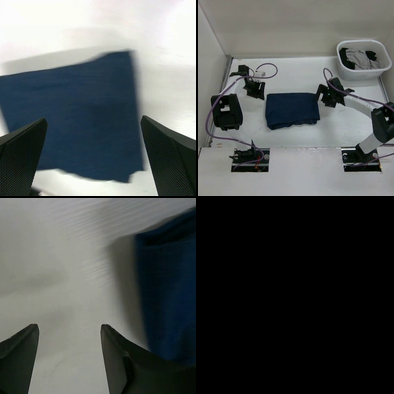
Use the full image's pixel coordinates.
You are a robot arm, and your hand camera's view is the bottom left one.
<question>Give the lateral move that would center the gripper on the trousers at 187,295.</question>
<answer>right by 12.4 centimeters</answer>
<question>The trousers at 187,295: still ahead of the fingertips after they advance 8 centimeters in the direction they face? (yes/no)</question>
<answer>no</answer>
